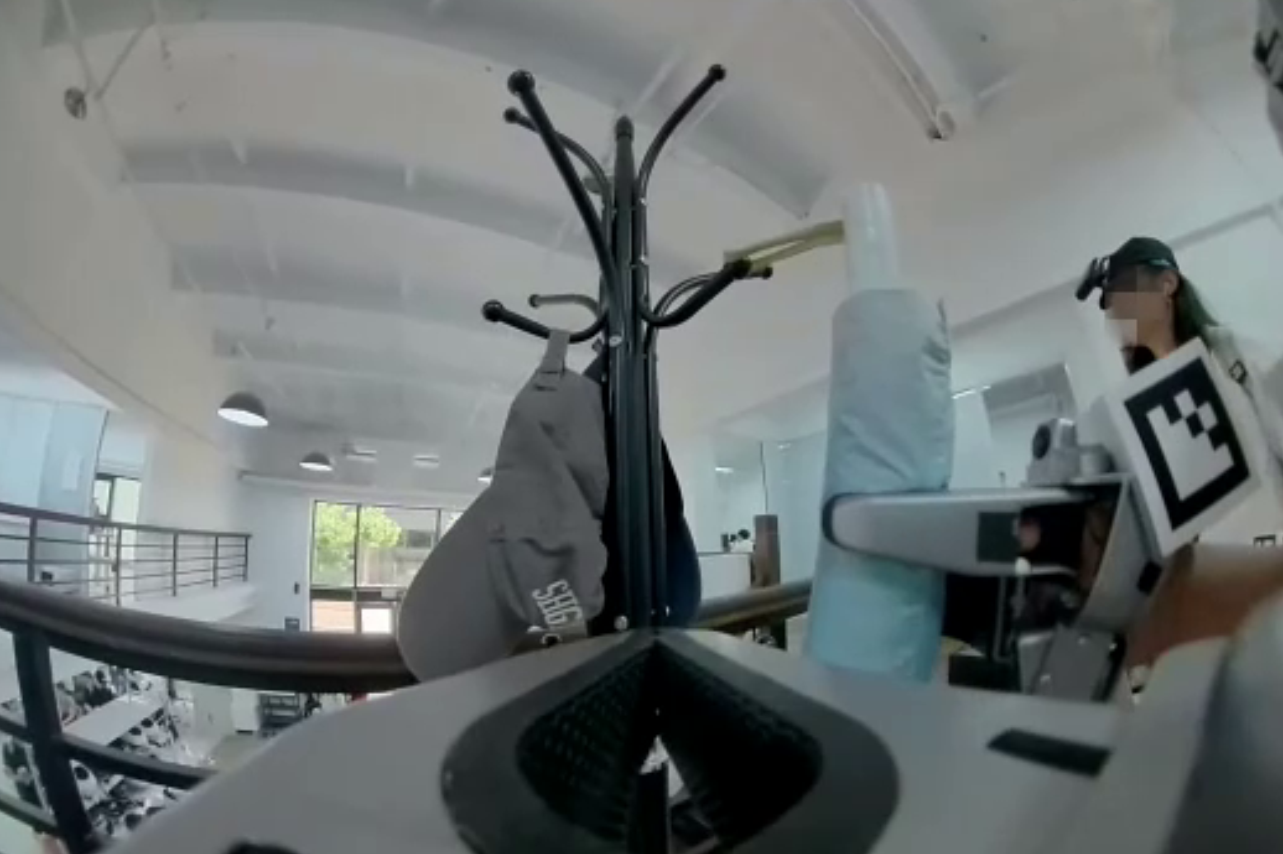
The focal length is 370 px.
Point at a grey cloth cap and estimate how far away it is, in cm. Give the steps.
Location: (518, 563)
Endpoints: (479, 499), (602, 568)
Apparent size = sqrt((602 - 479)^2 + (568 - 499)^2) = 141 px
Actual size ≈ 9.3 cm
Distance = focal length * actual size / apparent size = 370 * 9.3 / 141 = 24.4 cm
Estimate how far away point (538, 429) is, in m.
0.252
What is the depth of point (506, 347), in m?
4.519
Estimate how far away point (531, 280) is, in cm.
359.1
